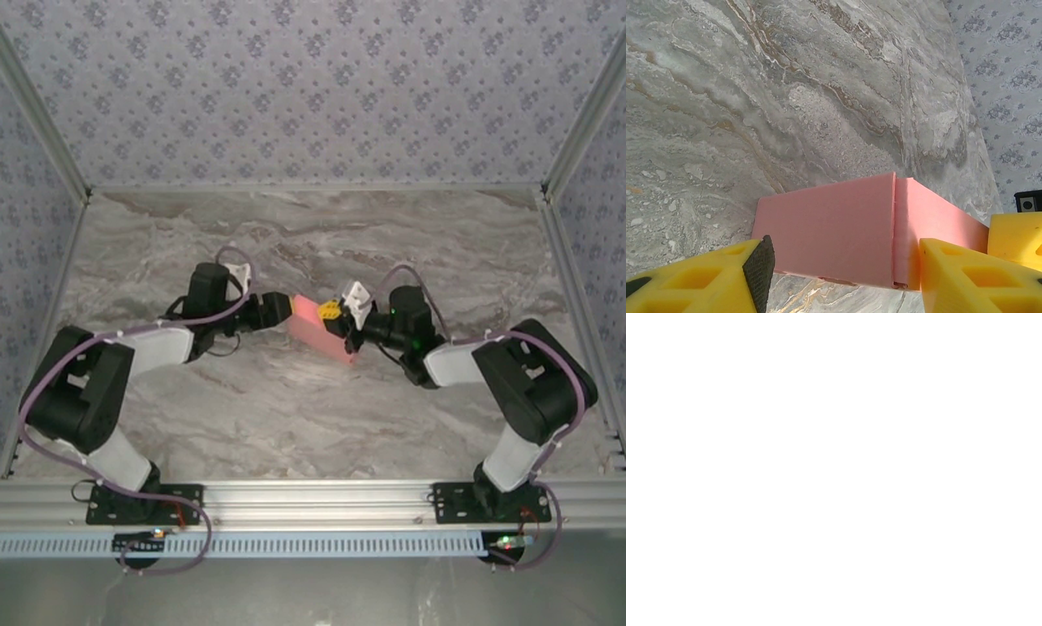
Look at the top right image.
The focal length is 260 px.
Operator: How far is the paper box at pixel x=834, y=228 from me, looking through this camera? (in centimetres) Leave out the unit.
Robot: 10.8
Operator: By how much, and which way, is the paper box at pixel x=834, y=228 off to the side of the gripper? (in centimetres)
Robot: left 0.3
